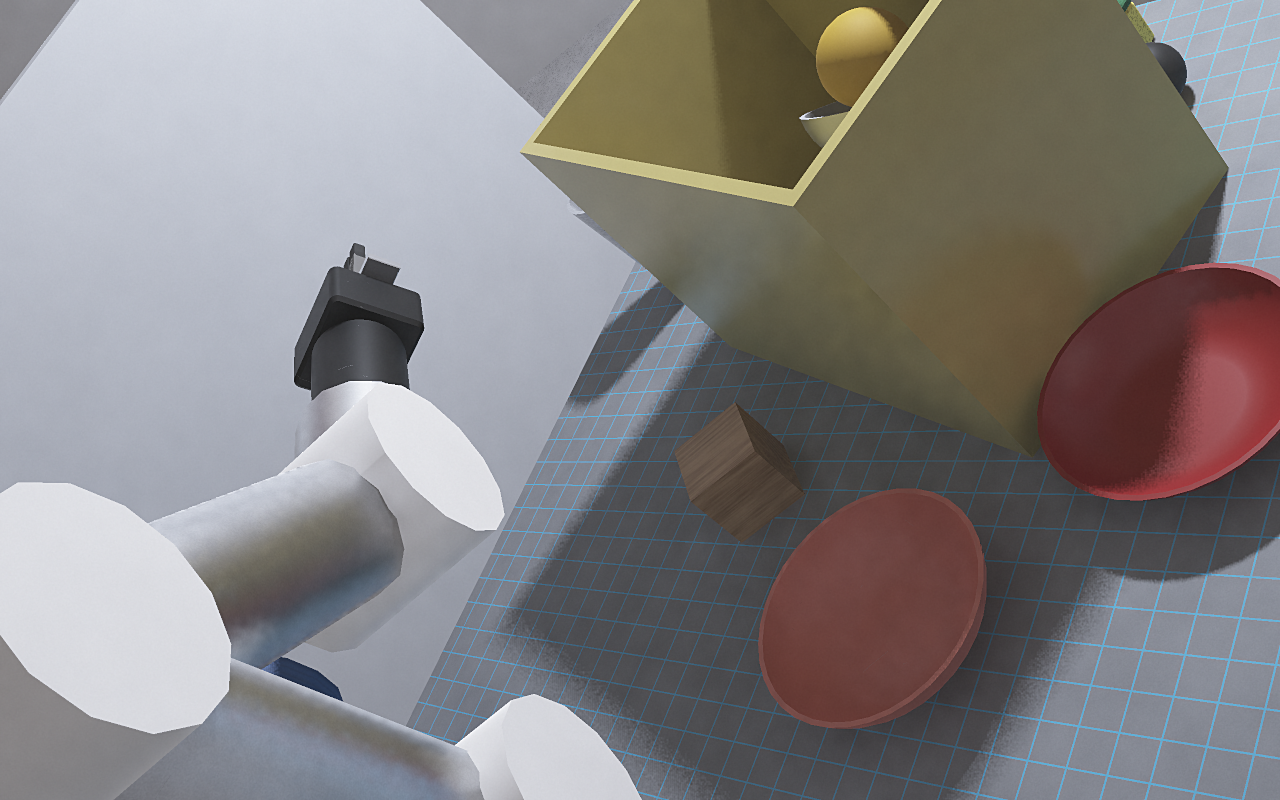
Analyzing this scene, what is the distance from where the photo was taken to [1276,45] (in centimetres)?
80.6

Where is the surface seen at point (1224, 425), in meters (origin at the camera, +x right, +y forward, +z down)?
(0.285, 0.678, 0.012)

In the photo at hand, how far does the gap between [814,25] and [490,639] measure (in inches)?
19.05

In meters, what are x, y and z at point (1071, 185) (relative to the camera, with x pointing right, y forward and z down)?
(0.224, 0.721, -0.111)

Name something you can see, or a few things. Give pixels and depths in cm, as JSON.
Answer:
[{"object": "ball", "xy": [856, 50], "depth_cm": 76.9}]

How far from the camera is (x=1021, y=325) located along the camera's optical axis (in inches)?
28.60

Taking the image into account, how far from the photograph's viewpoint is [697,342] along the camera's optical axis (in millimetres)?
1038

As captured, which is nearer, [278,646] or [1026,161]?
[278,646]

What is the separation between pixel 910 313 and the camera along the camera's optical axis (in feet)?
2.254

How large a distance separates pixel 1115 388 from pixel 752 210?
0.723ft

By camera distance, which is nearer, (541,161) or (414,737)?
(414,737)

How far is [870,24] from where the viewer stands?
30.32 inches

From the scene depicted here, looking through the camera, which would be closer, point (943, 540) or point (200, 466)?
point (943, 540)

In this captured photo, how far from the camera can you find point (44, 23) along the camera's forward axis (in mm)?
3294

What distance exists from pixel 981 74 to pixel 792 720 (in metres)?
0.355

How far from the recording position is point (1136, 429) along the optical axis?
2.337ft

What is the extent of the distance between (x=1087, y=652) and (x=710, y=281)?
0.330 meters

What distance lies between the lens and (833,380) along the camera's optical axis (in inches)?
35.16
